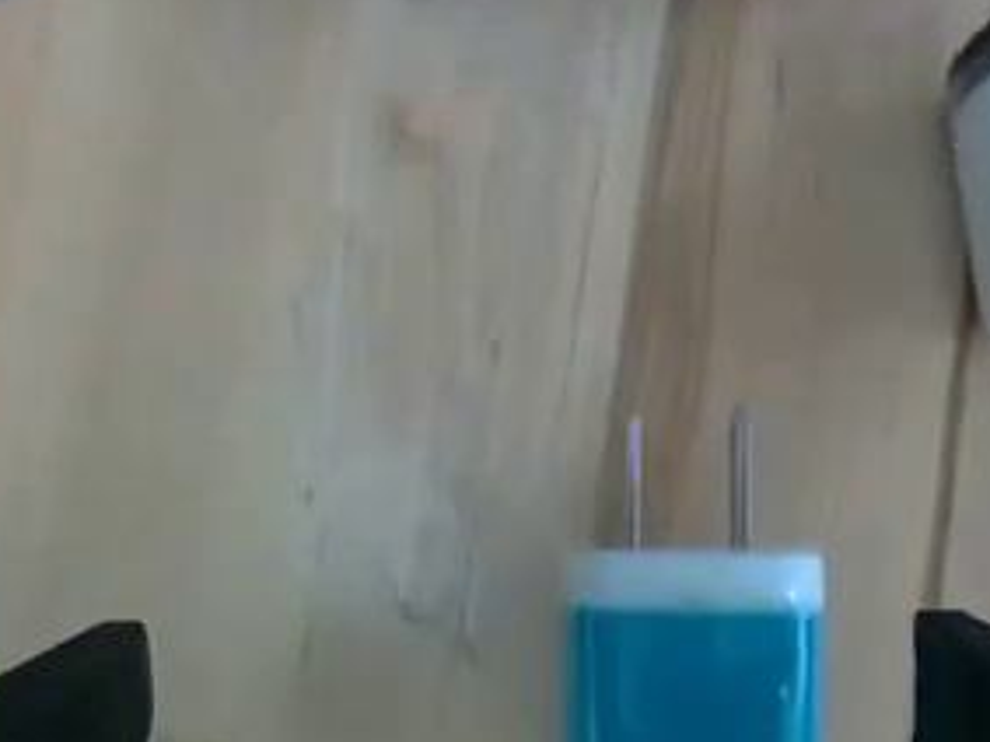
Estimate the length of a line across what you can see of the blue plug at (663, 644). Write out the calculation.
Actual size ≈ 2.9 cm
Edge pixels: (568, 644), (823, 644)
Apparent size = 823 - 568 = 255 px
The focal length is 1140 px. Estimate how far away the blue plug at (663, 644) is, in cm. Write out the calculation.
Distance = focal length · actual size / apparent size = 1140 · 2.9 / 255 = 13.0 cm
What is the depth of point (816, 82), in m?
0.159
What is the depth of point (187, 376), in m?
0.168
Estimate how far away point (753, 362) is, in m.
0.159
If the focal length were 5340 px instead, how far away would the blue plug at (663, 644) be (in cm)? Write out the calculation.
Distance = focal length · actual size / apparent size = 5340 · 2.9 / 255 = 60.7 cm
